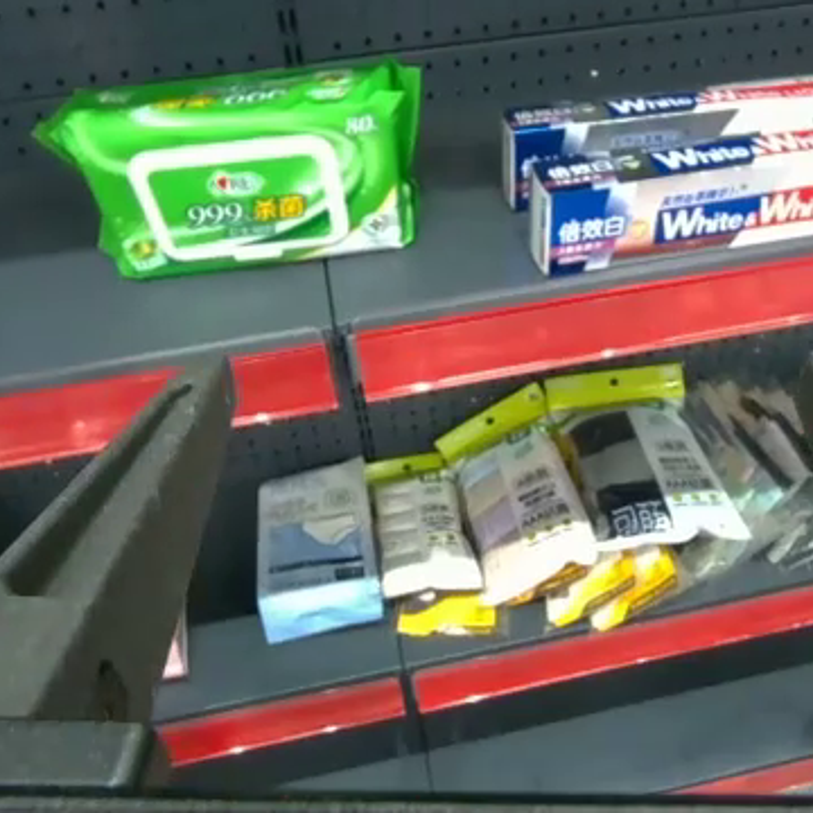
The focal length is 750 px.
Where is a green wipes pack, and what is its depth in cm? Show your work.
Position in the image: (242, 168)
Edge pixels: (90, 187), (411, 152)
Size in pixels = √((411 - 90)² + (187 - 152)²) = 323 px
True size ≈ 18.4 cm
Depth = focal length × true size / size in pixels = 750 × 18.4 / 323 = 42.7 cm
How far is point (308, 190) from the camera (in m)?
0.433
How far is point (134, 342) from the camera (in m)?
0.426
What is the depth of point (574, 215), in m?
0.413
